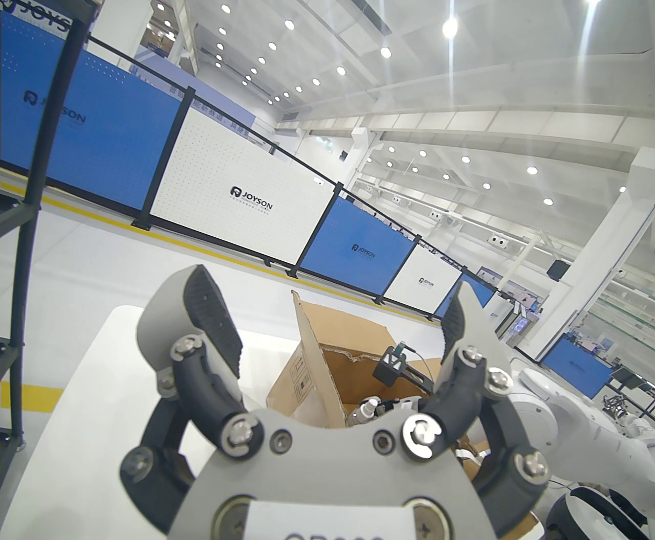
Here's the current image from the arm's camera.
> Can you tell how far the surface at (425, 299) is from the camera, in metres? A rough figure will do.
roughly 4.18 metres
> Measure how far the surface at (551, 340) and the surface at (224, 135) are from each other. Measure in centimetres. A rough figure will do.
roughly 747 centimetres
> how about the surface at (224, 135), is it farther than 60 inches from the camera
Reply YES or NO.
YES
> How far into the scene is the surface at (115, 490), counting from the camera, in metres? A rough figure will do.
roughly 0.26 metres
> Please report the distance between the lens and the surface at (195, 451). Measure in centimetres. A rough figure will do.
roughly 35 centimetres
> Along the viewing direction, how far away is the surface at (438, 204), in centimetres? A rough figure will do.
roughly 899 centimetres
